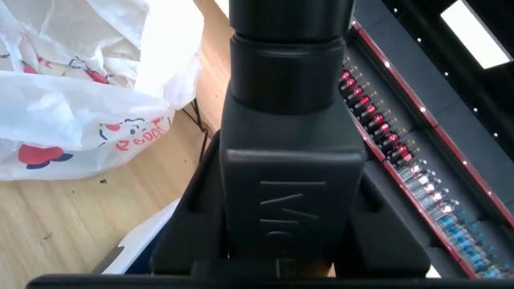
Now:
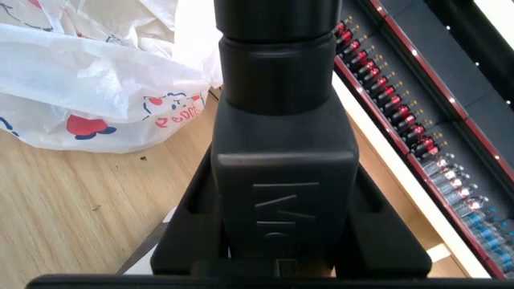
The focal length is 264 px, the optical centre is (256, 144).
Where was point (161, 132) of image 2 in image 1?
[121, 155]
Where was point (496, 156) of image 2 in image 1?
[464, 162]
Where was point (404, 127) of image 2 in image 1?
[379, 135]
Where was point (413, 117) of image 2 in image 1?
[387, 125]
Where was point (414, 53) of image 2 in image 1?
[387, 64]
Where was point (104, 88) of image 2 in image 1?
[56, 119]
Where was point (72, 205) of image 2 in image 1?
[20, 236]
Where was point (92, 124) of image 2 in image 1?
[46, 152]
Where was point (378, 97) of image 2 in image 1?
[355, 106]
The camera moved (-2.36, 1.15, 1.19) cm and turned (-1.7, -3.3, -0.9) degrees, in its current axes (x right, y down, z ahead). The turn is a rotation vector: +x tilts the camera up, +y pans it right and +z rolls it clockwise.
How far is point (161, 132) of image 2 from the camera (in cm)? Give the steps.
Same point in image 1: (121, 155)
Lens distortion: small
Corrected for the turn = (121, 155) rotated by (1.7, 3.3, 0.9) degrees = (140, 145)
Disparity in x = 140 − 161 = -21 px
Pixels from centre = 140 − 256 = -116 px
Depth = (focal length × move right − pixels from centre × move ahead) / disparity = (264 × (-2.36) − (-116) × 1.19) / (-21) = (-623.04 − (-138.04)) / (-21) = -485 / (-21) = 23.1 cm
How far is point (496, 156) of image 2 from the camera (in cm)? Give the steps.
Same point in image 1: (464, 162)
Lens distortion: small
Corrected for the turn = (464, 162) rotated by (1.7, 3.3, 0.9) degrees = (489, 158)
Disparity in x = 489 − 496 = -7 px, too small to triangulate
Depth by eye ≈ 141.3 cm
